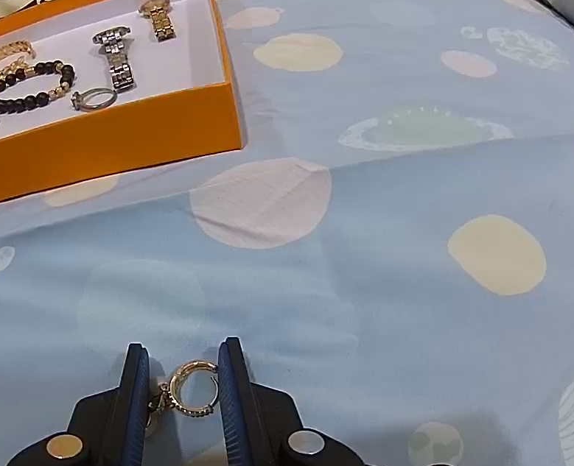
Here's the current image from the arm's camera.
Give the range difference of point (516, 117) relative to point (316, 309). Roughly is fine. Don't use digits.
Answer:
Two inches
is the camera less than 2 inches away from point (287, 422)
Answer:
Nope
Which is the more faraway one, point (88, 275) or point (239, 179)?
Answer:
Point (239, 179)
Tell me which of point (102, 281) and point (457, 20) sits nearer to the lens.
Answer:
Point (102, 281)
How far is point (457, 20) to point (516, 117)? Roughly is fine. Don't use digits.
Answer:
Four inches
